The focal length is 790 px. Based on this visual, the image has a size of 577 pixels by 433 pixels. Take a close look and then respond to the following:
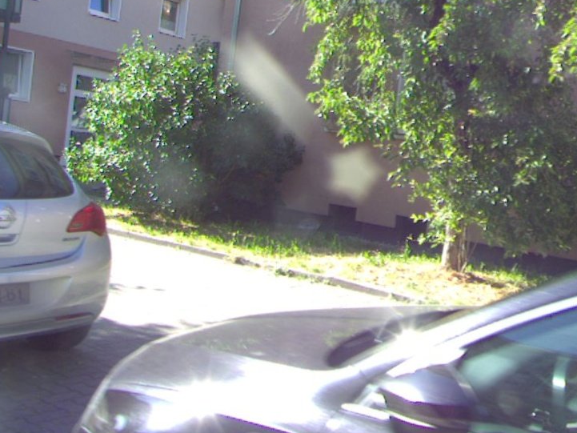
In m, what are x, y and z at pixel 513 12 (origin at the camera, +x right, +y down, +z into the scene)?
(2.51, -2.20, 8.48)

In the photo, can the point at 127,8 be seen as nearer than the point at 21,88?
No

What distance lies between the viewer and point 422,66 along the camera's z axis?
28.3ft

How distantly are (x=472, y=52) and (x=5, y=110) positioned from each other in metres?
16.4

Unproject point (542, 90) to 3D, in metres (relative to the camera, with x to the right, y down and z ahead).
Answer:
(2.77, -1.33, 8.23)

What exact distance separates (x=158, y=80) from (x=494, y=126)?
18.7 feet

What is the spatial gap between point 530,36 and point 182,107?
17.8 ft

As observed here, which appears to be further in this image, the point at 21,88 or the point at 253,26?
the point at 21,88

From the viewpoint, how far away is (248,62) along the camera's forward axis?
14552mm

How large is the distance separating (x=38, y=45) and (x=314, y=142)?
1367 cm

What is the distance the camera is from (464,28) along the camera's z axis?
7633 millimetres

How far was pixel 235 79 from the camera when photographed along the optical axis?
14.7 meters

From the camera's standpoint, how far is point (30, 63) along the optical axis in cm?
2434

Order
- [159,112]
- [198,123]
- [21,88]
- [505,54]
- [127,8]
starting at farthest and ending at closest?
1. [127,8]
2. [21,88]
3. [198,123]
4. [159,112]
5. [505,54]

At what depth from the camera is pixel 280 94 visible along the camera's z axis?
45.9ft

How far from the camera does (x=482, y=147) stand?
9210 millimetres

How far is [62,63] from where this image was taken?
2496 centimetres

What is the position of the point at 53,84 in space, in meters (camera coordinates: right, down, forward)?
(-6.69, -3.75, 24.84)

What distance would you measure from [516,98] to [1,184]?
5508 mm

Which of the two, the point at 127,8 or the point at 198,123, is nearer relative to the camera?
the point at 198,123

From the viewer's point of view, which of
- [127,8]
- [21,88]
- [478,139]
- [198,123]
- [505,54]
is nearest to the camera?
[505,54]

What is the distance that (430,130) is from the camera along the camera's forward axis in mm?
9396

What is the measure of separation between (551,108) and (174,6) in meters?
21.2
